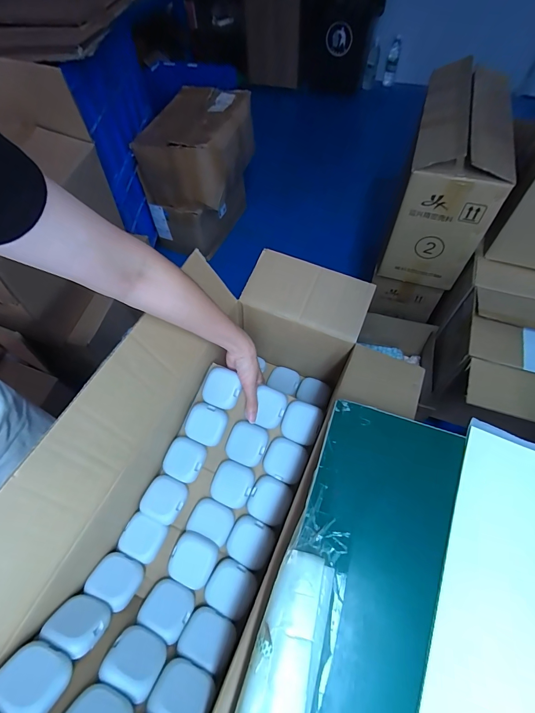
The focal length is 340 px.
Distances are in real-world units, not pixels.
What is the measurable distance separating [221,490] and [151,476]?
116 mm

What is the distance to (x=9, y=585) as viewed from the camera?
14.38 inches

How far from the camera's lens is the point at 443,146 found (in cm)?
80.4

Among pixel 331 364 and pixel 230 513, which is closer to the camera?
pixel 230 513

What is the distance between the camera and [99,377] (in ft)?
1.437

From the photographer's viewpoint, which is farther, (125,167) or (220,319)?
(125,167)

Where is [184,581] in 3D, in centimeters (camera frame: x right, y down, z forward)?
(-12.1, 32.8, 49.0)

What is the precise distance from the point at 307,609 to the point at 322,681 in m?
0.057

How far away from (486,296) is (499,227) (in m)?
0.190

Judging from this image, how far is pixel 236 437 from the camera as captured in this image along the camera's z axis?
1.860 feet

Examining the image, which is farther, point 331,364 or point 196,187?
point 196,187

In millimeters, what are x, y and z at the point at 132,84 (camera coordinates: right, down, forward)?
(-587, -1184, 1468)

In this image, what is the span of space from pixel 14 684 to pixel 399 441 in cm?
49.3

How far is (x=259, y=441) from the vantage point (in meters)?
0.563

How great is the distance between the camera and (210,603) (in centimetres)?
47.5

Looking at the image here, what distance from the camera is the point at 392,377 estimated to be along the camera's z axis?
542 mm

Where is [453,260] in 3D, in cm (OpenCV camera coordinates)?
(54.1, -28.1, 98.1)

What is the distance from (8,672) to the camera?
1.144ft

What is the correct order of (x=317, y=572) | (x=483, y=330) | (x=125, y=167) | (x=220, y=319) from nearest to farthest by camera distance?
(x=317, y=572)
(x=220, y=319)
(x=483, y=330)
(x=125, y=167)

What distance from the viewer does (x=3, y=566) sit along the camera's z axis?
362mm

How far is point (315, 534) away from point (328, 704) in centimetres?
14.0

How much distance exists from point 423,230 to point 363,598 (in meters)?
0.908

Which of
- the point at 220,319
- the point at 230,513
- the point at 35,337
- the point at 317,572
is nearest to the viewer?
the point at 317,572
